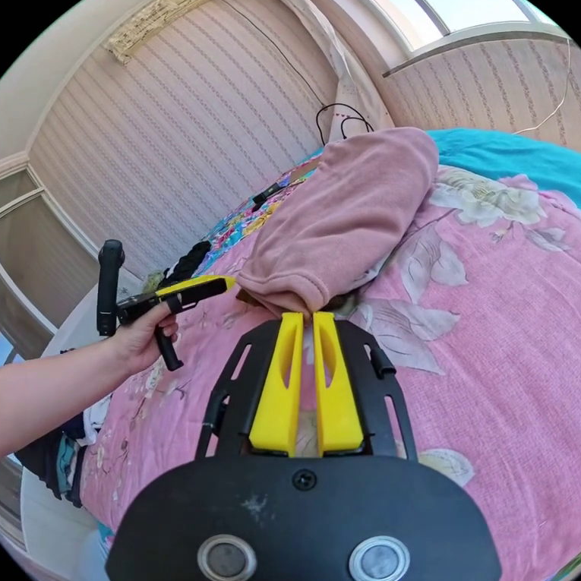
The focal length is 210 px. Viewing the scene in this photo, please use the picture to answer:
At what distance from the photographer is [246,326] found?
0.319m

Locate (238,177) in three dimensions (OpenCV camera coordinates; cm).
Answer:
(-41.5, -88.5, 152.5)

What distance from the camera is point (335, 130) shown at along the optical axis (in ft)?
3.827

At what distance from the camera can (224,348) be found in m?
0.315

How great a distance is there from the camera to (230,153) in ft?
4.618

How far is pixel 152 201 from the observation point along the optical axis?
5.025 ft

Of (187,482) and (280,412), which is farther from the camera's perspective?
(280,412)

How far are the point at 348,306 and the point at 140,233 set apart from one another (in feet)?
6.932

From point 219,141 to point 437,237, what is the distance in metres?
1.705

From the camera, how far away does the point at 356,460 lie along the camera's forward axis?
0.042 meters

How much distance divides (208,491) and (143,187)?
6.824ft

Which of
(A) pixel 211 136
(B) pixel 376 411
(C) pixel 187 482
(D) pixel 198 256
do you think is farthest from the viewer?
(A) pixel 211 136

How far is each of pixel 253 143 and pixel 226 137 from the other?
20.7 cm

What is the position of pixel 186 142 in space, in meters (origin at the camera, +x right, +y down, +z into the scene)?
(-0.801, -1.138, 1.314)

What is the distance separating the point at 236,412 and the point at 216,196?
182.3 centimetres

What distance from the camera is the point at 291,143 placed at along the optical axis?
1390 millimetres

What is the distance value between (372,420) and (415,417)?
86 millimetres

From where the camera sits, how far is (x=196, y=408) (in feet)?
0.811

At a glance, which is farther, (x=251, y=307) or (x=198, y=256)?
(x=198, y=256)

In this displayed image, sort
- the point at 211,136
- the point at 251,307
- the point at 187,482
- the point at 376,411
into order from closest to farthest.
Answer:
the point at 187,482, the point at 376,411, the point at 251,307, the point at 211,136

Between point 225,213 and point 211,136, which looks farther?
point 225,213

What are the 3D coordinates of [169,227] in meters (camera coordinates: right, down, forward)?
(-1.064, -0.569, 1.685)

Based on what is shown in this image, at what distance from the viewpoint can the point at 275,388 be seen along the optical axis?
72mm
